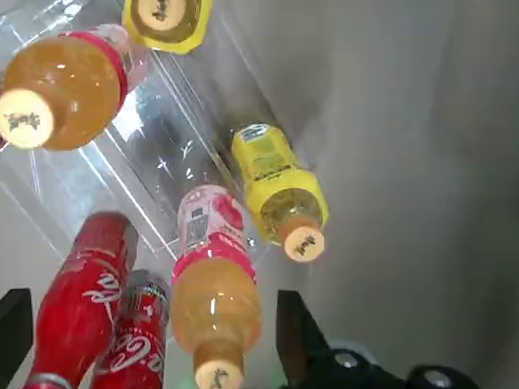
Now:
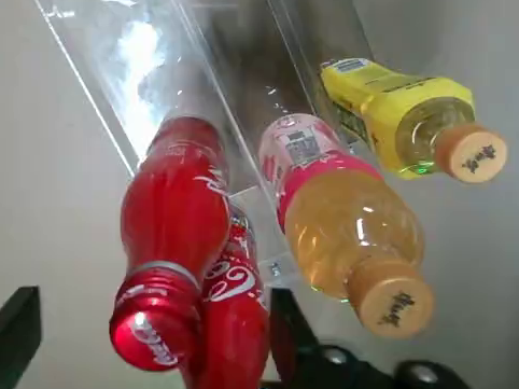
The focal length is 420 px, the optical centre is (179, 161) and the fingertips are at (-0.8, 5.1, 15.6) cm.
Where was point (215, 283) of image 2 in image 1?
[116, 356]
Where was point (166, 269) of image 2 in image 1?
[47, 382]
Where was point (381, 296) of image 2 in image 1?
[208, 371]
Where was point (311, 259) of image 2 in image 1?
[182, 332]
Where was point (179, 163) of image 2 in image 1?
[75, 279]
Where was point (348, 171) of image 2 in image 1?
[214, 261]
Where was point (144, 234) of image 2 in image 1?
[43, 347]
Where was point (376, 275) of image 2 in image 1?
[205, 355]
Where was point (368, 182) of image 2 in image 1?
[227, 269]
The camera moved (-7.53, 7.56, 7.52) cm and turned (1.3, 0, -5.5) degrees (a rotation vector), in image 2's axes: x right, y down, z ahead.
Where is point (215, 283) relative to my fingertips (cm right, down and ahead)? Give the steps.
In image 1: (116, 356)
Lens distortion: small
Corrected for the turn = (116, 356) rotated by (-1.3, 0, 5.5) degrees = (96, 361)
Shift in x = 96 - 215 = -119 px
Pixels from centre = 96 - 179 = -83 px
Depth = (focal length * move right - pixels from centre * move ahead) / shift = (420 * (-7.53) - (-83) * 7.52) / (-119) = (-3162.6 - (-624.16)) / (-119) = -2538.44 / (-119) = 21.3 cm
Right of the camera = (x - centre x) * depth / focal length = (215 - 179) * 21.3 / 420 = 1.8 cm
Down from the camera = (y - centre y) * depth / focal length = (283 - 161) * 21.3 / 420 = 6.2 cm
From the fingertips = (right, down, depth) - fingertips = (1.8, 6.2, 21.3) - (-0.8, 5.1, 15.6) = (2.6, 1.1, 5.7) cm
Is that point where the fingertips would close? no
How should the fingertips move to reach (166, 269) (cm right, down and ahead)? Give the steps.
In image 1: (47, 382)
Lens distortion: small
Corrected for the turn = (47, 382) rotated by (-1.3, 0, 5.5) degrees = (24, 380)
Shift in x = 24 - 166 = -142 px
Pixels from centre = 24 - 179 = -155 px
Depth = (focal length * move right - pixels from centre * move ahead) / shift = (420 * (-7.53) - (-155) * 7.52) / (-142) = (-3162.6 - (-1165.6)) / (-142) = -1997 / (-142) = 14.1 cm
Right of the camera = (x - centre x) * depth / focal length = (166 - 179) * 14.1 / 420 = -0.4 cm
Down from the camera = (y - centre y) * depth / focal length = (269 - 161) * 14.1 / 420 = 3.6 cm
From the fingertips = (right, down, depth) - fingertips = (-0.4, 3.6, 14.1) - (-0.8, 5.1, 15.6) = (0.4, -1.5, -1.5) cm
Is that point where the fingertips would close? maybe
